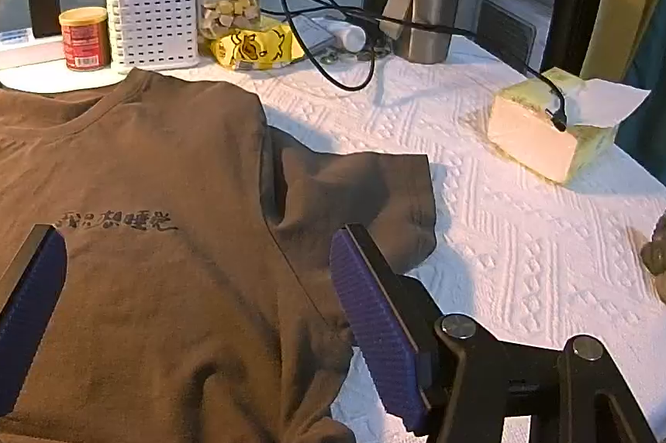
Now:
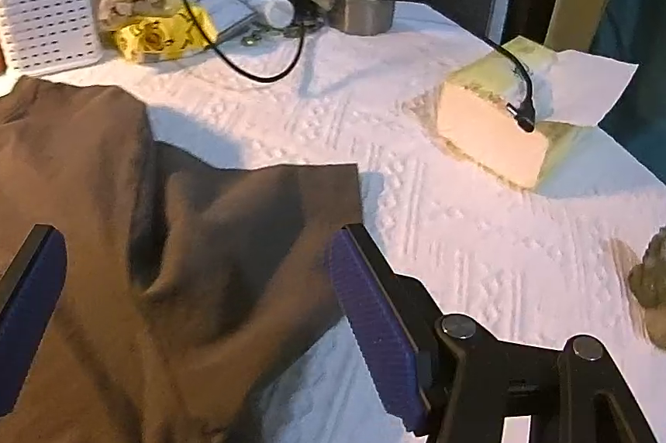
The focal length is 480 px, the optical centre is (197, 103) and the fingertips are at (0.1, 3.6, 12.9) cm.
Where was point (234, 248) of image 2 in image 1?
[341, 204]
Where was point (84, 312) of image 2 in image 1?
[217, 247]
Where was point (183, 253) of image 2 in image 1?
[304, 202]
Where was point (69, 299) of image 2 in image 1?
[200, 238]
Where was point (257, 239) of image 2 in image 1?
[356, 201]
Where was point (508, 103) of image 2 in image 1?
[546, 109]
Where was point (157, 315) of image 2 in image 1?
[288, 244]
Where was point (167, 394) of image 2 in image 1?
[301, 301]
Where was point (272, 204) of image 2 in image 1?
[364, 178]
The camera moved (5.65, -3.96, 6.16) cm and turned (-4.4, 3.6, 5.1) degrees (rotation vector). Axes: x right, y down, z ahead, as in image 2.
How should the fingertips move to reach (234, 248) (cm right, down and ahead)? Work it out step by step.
Match in image 1: (341, 204)
Lens distortion: small
Corrected for the turn = (341, 204) rotated by (4.4, -3.6, -5.1) degrees = (314, 153)
Shift in y = 153 − 248 = -95 px
Pixels from centre = 153 − 103 = 50 px
Depth = (focal length × move down − pixels from centre × move ahead) ÷ shift = (480 × (-3.96) − 50 × 6.16) ÷ (-95) = (-1900.8 − 308) ÷ (-95) = -2208.8 ÷ (-95) = 23.3 cm
Right of the camera ≈ 1.8 cm
Down from the camera ≈ 7.3 cm
From the fingertips = (right, down, depth) − fingertips = (1.8, 7.3, 23.3) − (0.1, 3.6, 12.9) = (1.7, 3.7, 10.4) cm
Would the fingertips close on that exact spot? no
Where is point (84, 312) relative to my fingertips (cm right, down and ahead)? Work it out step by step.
Match in image 1: (217, 247)
Lens distortion: too large to triangulate
Estimated depth ≈ 20.7 cm
Right of the camera ≈ -5.4 cm
Down from the camera ≈ 9.9 cm
From the fingertips = (right, down, depth) − fingertips = (-5.4, 9.9, 20.7) − (0.1, 3.6, 12.9) = (-5.5, 6.3, 7.8) cm
Would the fingertips close on that exact spot? no
